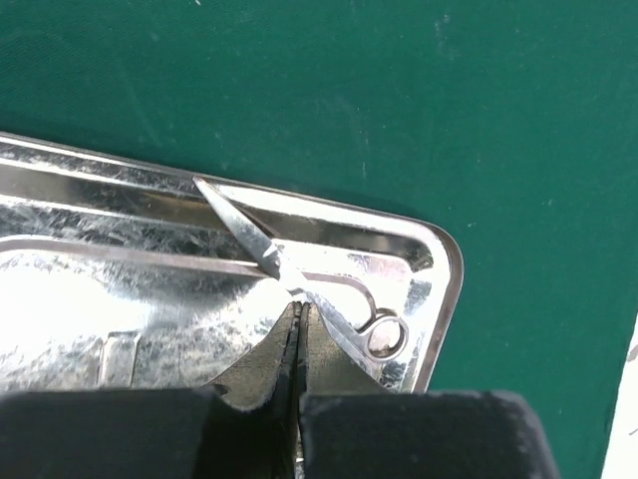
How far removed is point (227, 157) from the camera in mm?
150

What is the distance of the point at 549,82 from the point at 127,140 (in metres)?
0.197

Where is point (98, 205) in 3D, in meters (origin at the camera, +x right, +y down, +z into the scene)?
(-0.082, -0.014, 0.139)

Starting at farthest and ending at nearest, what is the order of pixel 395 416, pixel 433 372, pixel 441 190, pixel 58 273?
pixel 433 372 > pixel 441 190 > pixel 58 273 > pixel 395 416

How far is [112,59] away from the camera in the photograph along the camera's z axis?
0.421 feet

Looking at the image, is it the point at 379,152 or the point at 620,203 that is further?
the point at 620,203

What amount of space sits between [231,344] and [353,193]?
87mm

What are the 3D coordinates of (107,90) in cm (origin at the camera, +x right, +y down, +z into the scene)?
(-7.4, -5.2, 13.0)

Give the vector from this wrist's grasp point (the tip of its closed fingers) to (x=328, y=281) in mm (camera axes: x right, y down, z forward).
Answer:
(10, -6, 34)

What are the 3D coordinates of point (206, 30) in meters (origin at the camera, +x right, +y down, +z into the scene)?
(-0.042, -0.075, 0.135)

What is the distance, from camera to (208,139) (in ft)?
0.479

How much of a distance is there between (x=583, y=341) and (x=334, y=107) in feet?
0.799

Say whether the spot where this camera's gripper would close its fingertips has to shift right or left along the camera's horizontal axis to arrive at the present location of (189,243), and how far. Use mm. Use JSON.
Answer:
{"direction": "left", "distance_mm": 46}

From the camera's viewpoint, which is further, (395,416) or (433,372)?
(433,372)

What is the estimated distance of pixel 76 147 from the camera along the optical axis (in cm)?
13.2

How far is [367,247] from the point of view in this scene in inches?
7.25

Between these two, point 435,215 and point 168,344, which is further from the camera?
point 435,215

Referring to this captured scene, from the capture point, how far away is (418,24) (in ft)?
0.529

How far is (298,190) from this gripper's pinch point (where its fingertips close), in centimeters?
4.9

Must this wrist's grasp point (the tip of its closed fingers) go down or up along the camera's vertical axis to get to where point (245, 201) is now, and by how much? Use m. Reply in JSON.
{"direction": "up", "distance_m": 0.041}

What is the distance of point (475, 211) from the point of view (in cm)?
20.1

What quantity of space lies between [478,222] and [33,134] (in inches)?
7.64

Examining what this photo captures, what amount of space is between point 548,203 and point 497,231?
0.037 meters

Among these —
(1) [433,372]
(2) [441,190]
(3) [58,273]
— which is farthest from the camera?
(1) [433,372]

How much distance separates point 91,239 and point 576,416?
347 millimetres

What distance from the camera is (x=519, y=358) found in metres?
0.249

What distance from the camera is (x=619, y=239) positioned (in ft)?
0.819
